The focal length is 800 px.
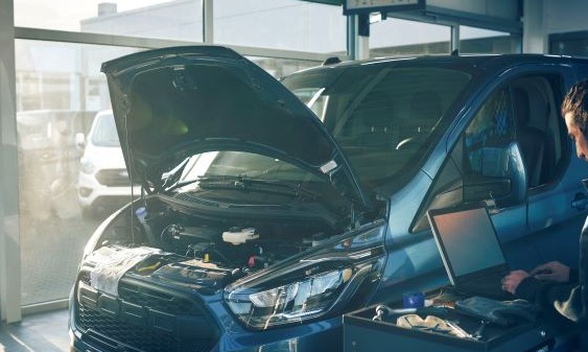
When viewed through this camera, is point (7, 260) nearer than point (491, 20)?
Yes

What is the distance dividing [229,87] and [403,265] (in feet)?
3.37

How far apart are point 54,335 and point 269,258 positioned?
345cm

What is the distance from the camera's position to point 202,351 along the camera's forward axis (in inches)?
118

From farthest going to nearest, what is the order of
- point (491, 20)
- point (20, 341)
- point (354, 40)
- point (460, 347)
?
1. point (491, 20)
2. point (354, 40)
3. point (20, 341)
4. point (460, 347)

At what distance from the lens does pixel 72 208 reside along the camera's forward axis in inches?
278

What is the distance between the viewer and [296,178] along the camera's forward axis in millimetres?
3774

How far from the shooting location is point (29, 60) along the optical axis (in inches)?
258

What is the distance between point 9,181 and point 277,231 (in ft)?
11.9

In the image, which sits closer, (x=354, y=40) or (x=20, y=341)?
(x=20, y=341)

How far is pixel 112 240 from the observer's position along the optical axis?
3.85m

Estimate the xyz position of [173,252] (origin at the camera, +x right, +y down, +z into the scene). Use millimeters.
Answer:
(-535, 340, 3562)

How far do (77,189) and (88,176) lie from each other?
0.52 feet

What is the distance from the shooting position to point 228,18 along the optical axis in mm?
7940

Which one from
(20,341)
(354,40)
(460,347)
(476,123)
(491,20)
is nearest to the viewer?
(460,347)

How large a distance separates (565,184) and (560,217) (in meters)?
0.21

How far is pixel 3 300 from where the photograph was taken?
21.0 feet

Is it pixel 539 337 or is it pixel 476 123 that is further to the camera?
pixel 476 123

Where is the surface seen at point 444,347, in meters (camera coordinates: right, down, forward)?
(0.47, 0.54, 2.51)

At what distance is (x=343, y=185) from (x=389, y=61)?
1.38 metres

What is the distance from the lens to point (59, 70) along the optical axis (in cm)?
675

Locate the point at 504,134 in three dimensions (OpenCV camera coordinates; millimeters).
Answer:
(1068, -211, 4037)

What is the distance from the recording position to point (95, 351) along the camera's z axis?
3.42 metres
